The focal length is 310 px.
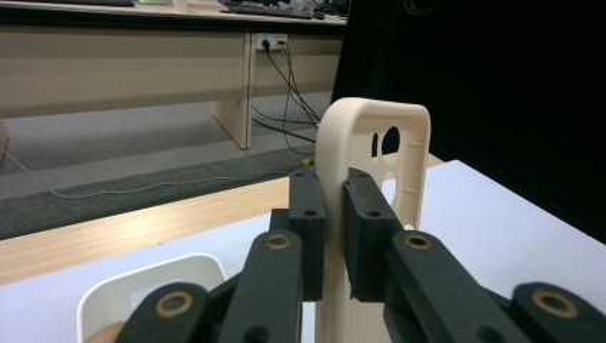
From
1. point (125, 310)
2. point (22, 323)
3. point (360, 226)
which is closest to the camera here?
point (360, 226)

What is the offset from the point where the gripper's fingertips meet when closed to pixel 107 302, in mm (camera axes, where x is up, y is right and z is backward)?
(-82, -142, -96)

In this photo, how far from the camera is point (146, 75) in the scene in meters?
1.391

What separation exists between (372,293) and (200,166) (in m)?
1.682

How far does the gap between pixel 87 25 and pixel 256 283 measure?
1.352 meters

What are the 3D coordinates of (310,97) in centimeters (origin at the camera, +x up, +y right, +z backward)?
(49.5, 5.9, -208.4)

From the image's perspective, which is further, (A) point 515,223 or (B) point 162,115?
(B) point 162,115

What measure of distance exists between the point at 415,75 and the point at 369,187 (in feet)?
4.416

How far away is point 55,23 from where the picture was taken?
1014 mm

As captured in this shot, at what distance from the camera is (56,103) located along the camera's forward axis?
1268 mm

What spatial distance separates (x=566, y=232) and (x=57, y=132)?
2259 millimetres

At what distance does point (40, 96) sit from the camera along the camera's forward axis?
1228 mm

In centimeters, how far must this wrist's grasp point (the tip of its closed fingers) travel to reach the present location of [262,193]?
40.7

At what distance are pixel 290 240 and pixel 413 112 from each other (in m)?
0.125

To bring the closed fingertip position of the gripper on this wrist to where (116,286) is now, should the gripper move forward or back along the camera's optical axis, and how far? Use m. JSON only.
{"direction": "forward", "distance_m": 0.102}

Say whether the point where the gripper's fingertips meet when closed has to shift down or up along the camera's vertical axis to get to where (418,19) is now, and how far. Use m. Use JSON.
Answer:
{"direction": "up", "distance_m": 0.615}

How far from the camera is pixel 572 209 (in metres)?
0.891

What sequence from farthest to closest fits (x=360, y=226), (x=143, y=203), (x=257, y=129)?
(x=257, y=129), (x=143, y=203), (x=360, y=226)

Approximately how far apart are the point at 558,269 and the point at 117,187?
157.4 cm

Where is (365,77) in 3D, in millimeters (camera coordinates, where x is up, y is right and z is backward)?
(441, 296, -1455)

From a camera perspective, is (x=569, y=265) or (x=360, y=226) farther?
(x=569, y=265)

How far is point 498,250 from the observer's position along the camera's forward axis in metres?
0.443

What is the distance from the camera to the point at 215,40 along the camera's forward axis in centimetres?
145.3

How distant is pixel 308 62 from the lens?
1766 mm

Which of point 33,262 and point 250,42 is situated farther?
point 250,42

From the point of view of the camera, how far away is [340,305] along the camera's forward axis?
104 millimetres

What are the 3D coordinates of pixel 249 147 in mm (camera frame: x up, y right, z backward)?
(145, -322, -1897)
